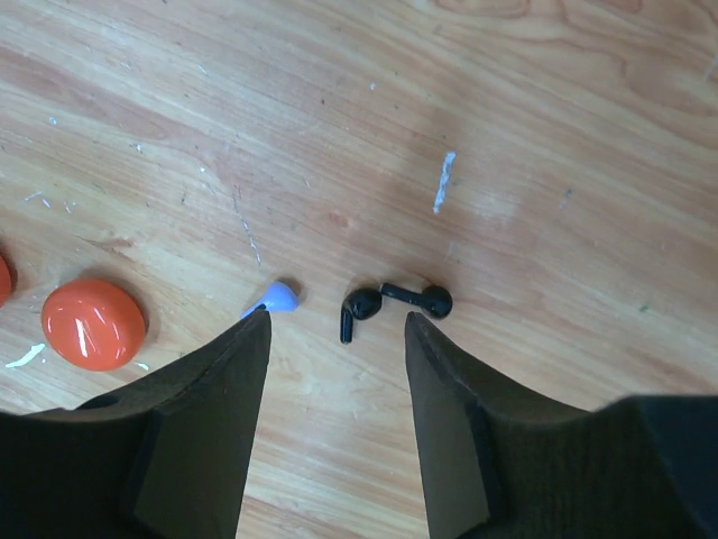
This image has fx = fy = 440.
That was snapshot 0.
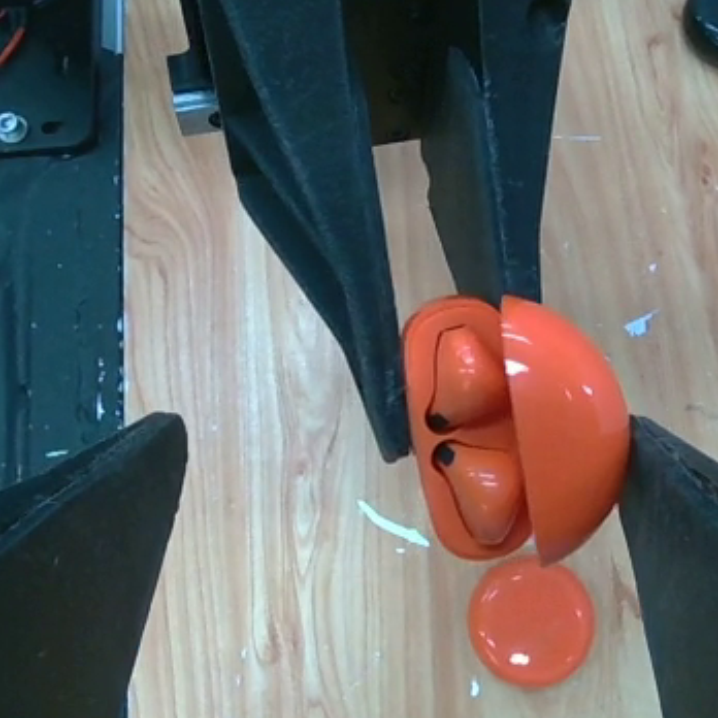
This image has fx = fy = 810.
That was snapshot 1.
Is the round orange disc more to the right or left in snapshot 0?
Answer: Left.
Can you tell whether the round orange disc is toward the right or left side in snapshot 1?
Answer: Right.
